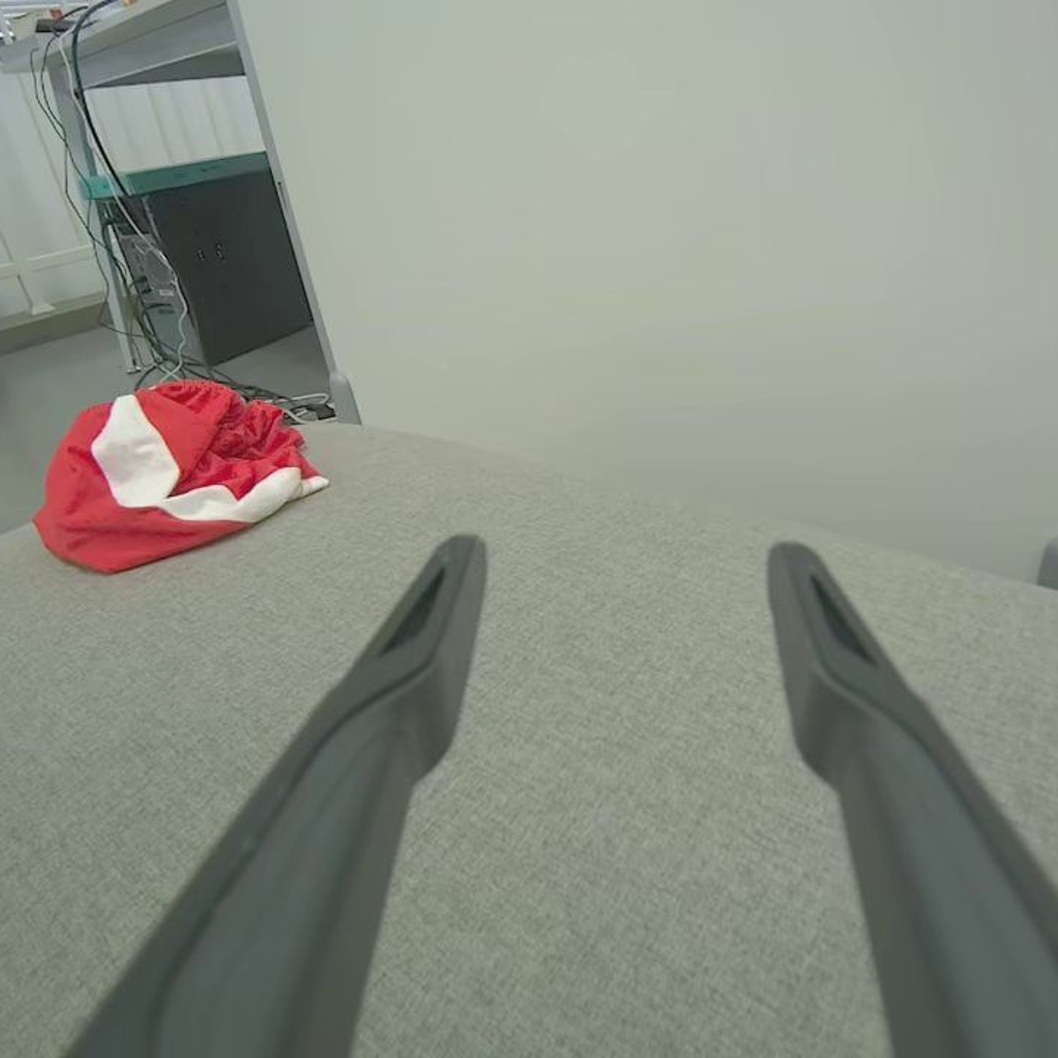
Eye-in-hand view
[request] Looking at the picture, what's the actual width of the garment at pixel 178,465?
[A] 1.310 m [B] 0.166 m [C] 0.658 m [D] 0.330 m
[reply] [B]
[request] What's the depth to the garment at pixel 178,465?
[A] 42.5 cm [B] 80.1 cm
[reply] [A]
